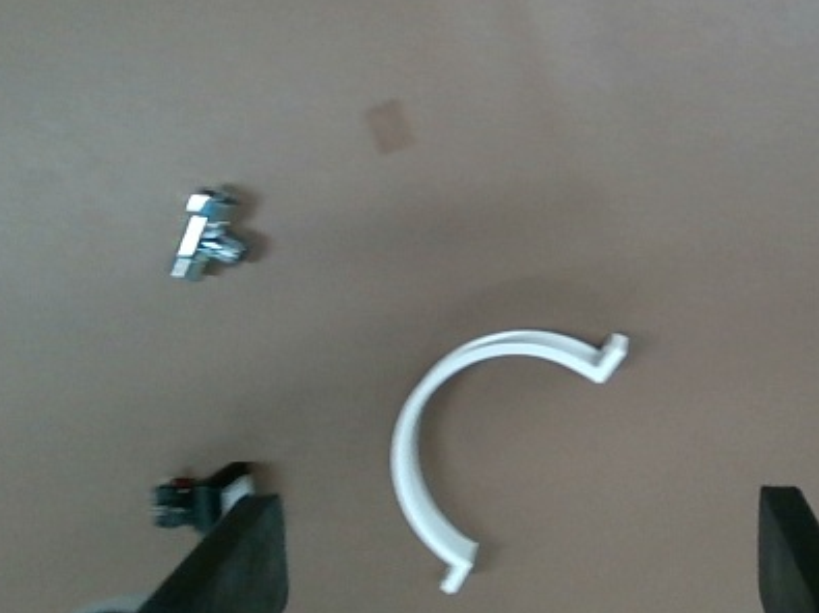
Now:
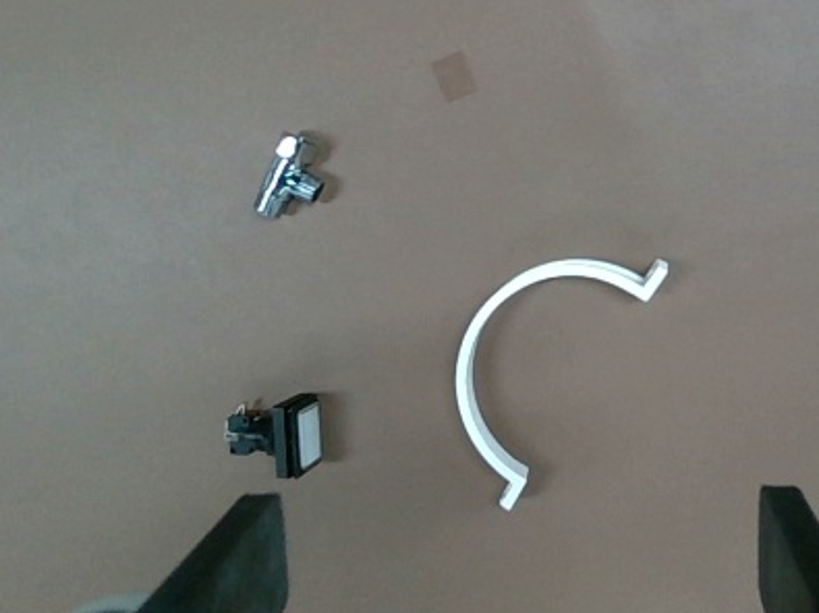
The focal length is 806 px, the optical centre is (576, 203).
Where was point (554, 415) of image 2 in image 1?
[502, 492]
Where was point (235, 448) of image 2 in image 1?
[162, 521]
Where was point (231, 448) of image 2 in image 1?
[158, 521]
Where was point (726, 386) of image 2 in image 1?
[688, 467]
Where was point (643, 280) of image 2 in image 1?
[599, 357]
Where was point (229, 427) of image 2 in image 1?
[155, 500]
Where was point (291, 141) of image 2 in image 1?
[207, 200]
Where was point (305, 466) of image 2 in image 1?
hidden
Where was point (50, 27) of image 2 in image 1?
out of view
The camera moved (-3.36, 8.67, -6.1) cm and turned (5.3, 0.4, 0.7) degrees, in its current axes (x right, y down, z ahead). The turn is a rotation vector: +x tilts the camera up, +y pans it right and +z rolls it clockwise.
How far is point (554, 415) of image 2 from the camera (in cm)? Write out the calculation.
Match in image 1: (502, 492)
Lens distortion: small
With the camera's turn undone = (502, 492) rotated by (-5.3, -0.4, -0.7) degrees = (497, 580)
Parallax in y = 580 - 415 = 165 px
Pixels from centre = 580 - 203 = 377 px
Depth = (focal length × move down - pixels from centre × move ahead) / parallax = (806 × 8.67 - 377 × (-6.1)) / 165 = (6988.02 - (-2299.7)) / 165 = 9287.72 / 165 = 56.3 cm
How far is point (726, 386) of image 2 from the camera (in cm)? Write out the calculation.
Match in image 1: (688, 467)
Lens distortion: small
With the camera's turn undone = (688, 467) rotated by (-5.3, -0.4, -0.7) degrees = (690, 551)
Parallax in y = 551 - 386 = 165 px
Pixels from centre = 551 - 203 = 348 px
Depth = (focal length × move down - pixels from centre × move ahead) / parallax = (806 × 8.67 - 348 × (-6.1)) / 165 = (6988.02 - (-2122.8)) / 165 = 9110.82 / 165 = 55.2 cm
